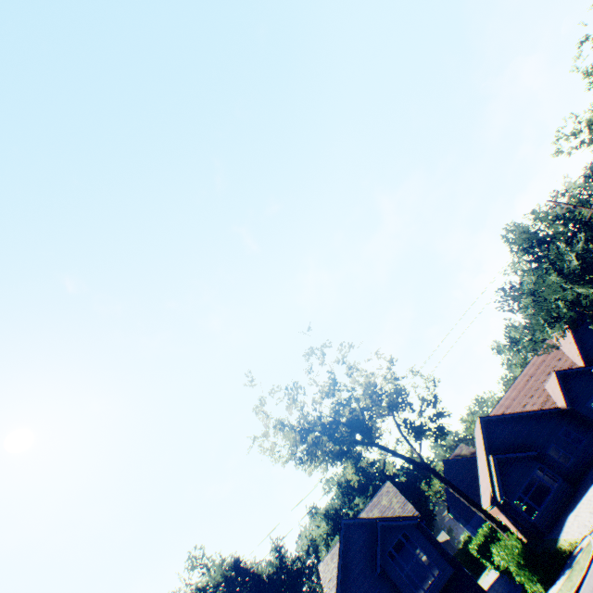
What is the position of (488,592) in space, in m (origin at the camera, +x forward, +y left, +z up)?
(27.05, -17.54, -27.00)

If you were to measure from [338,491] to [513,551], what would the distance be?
55467mm

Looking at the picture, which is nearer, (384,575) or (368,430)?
(368,430)

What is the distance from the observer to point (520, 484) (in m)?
24.4

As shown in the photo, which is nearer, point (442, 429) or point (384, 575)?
point (442, 429)

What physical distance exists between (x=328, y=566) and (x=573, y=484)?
23.3 meters

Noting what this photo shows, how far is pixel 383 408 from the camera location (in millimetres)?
27094

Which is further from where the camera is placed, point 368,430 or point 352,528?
point 352,528

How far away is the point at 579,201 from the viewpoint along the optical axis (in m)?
27.0

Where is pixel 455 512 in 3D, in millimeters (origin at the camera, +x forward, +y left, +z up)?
(50281, -26948, -36690)

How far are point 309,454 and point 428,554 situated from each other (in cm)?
1247

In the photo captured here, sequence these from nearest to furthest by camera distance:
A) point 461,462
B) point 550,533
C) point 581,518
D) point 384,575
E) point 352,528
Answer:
point 581,518 → point 550,533 → point 384,575 → point 352,528 → point 461,462

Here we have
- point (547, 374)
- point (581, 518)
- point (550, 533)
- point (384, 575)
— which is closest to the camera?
point (581, 518)

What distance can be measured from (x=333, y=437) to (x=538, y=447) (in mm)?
20003

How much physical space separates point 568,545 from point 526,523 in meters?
8.21

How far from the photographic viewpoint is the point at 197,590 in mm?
46000

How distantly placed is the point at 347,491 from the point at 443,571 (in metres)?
44.7

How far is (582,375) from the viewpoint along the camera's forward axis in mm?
27203

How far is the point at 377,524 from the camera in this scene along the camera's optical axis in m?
25.8

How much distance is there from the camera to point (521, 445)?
2677cm

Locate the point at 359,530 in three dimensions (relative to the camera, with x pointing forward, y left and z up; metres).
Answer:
(27.38, -5.77, -21.60)

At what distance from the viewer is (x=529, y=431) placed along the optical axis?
2712 cm

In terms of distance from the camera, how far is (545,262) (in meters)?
29.0
